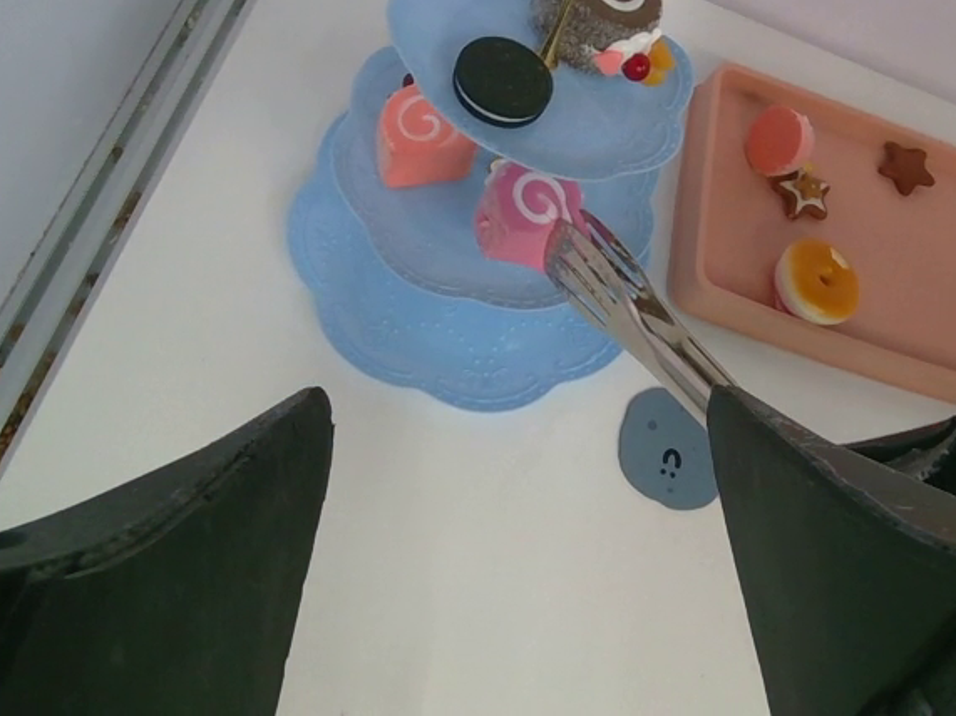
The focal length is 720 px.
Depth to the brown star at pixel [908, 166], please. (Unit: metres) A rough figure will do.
0.64 metres from the camera.
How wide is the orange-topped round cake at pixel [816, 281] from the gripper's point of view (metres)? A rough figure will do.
About 0.07 metres, judging by the image.
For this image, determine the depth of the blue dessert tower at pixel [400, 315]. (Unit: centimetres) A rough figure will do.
Its depth is about 50 centimetres.
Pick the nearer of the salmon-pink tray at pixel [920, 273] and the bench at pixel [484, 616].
It's the bench.
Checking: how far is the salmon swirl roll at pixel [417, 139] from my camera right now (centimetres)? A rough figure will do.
The depth is 39 centimetres.
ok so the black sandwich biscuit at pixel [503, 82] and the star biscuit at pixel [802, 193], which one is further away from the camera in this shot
The star biscuit sits farther back.
